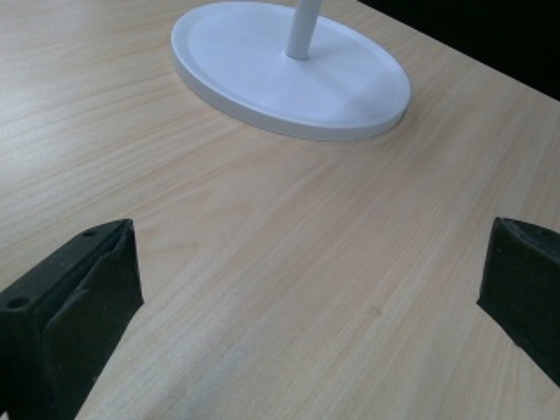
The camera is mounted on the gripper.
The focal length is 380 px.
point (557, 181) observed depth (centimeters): 30.8
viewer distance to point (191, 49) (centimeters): 29.2
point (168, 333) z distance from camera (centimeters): 15.7
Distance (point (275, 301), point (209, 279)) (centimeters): 3.3
